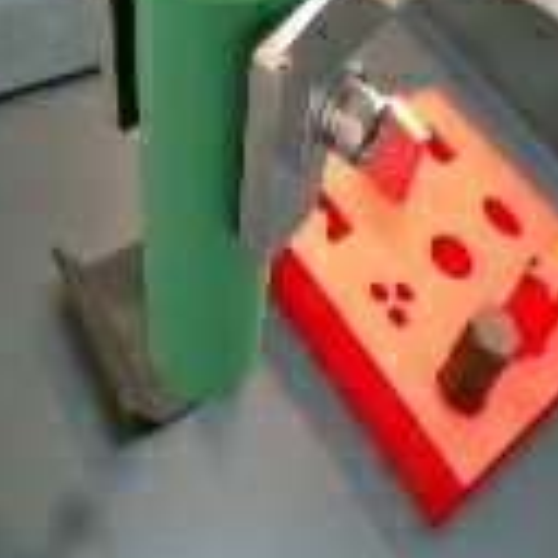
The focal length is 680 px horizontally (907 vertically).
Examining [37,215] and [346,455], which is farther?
[37,215]

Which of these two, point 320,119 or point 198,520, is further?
point 198,520

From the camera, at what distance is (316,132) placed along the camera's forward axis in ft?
0.40

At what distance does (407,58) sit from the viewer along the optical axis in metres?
0.78

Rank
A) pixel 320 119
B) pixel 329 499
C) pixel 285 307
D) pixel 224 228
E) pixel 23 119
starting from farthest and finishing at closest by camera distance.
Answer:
pixel 23 119 > pixel 285 307 > pixel 329 499 > pixel 224 228 > pixel 320 119

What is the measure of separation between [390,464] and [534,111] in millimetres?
381

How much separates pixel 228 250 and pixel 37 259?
41.4cm

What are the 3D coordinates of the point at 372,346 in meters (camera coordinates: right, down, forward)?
(0.065, 0.036, 0.500)

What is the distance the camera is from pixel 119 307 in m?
0.52

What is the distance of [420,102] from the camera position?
0.66 meters

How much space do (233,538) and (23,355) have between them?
0.18m

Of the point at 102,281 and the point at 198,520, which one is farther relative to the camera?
the point at 102,281

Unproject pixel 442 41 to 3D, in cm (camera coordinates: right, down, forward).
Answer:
(18.2, -20.3, 80.9)

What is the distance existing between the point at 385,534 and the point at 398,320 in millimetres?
118

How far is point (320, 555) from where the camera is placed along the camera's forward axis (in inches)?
18.34

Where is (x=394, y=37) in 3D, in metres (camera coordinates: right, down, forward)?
(0.127, -0.205, 0.795)

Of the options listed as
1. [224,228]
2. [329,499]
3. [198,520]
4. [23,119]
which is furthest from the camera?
[23,119]

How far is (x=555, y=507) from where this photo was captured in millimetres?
534

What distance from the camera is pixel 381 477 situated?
0.51 m

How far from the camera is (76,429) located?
463 millimetres

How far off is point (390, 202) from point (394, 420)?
0.15 meters

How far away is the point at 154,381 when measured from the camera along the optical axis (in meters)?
0.49

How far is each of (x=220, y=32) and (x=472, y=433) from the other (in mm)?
409
